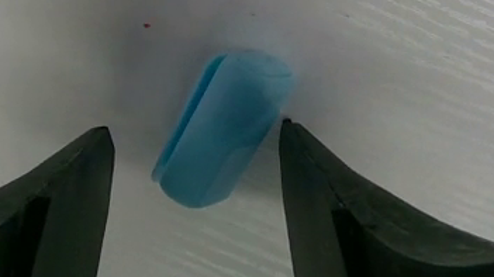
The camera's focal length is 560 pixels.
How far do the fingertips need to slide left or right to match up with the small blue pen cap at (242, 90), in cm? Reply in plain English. For the fingers to line up with the small blue pen cap at (242, 90), the hand should shift 1.2 cm to the right.
